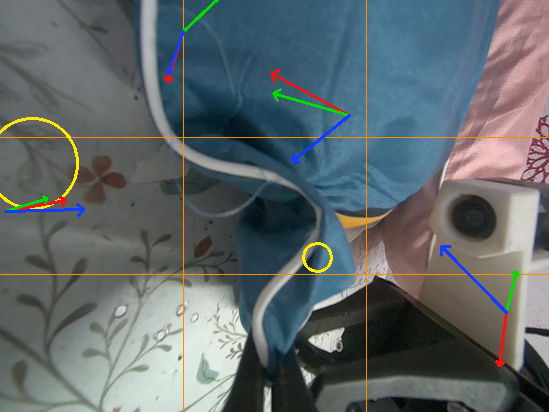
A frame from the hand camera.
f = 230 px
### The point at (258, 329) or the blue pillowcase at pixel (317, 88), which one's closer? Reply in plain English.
Measured from the camera, the closer of the blue pillowcase at pixel (317, 88) and the point at (258, 329) is the blue pillowcase at pixel (317, 88).

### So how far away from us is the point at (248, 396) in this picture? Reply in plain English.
In camera coordinates, the point at (248, 396) has a depth of 6.7 cm.

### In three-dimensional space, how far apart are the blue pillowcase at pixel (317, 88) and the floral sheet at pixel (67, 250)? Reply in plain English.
As the crow flies, the blue pillowcase at pixel (317, 88) to the floral sheet at pixel (67, 250) is 8.6 cm.

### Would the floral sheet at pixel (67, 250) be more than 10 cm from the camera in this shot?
No.

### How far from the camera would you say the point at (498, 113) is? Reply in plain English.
Seen from the camera, the point at (498, 113) lies at a depth of 20.5 cm.

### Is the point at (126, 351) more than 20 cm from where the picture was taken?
No.

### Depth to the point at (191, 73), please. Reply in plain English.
The point at (191, 73) has a depth from the camera of 5.9 cm.

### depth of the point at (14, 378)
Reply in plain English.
In this image, the depth of the point at (14, 378) is roughly 7.1 cm.

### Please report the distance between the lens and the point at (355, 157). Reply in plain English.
The camera is separated from the point at (355, 157) by 7.2 cm.

